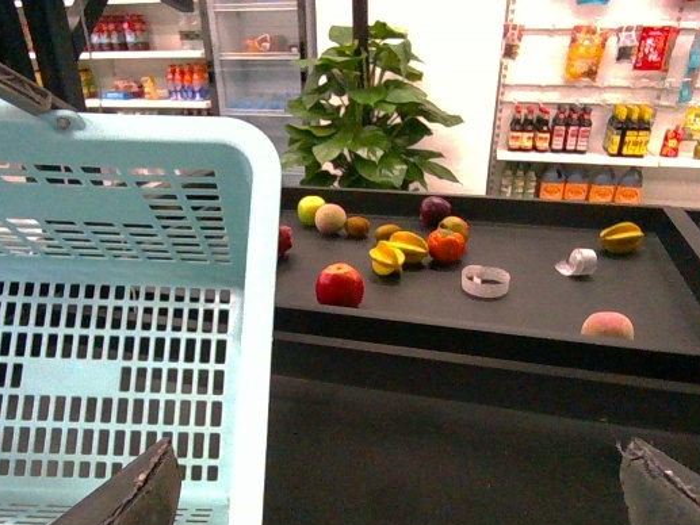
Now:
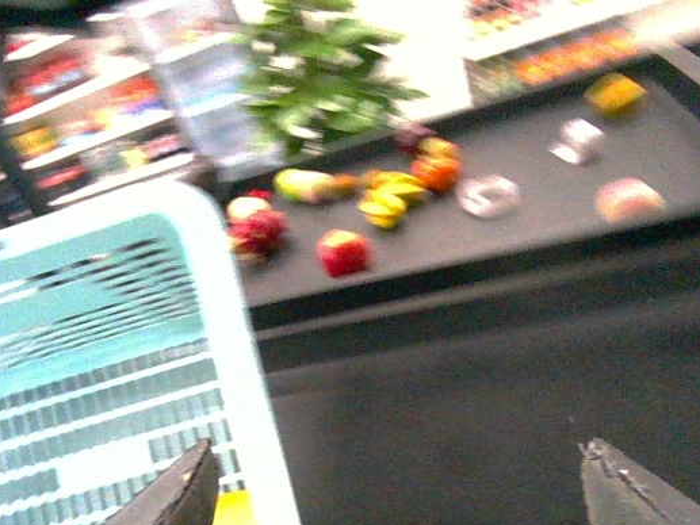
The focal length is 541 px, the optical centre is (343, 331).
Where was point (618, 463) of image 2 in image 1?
on the gripper
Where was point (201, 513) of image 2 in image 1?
on the gripper
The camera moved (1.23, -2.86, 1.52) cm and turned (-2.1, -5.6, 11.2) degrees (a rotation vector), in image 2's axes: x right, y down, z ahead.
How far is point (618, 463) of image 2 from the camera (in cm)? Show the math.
In image 1: it moves with the camera, so can't triangulate
Depth ≈ 8.8 cm
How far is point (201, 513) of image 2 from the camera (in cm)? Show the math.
In image 1: it moves with the camera, so can't triangulate
Depth ≈ 8.9 cm
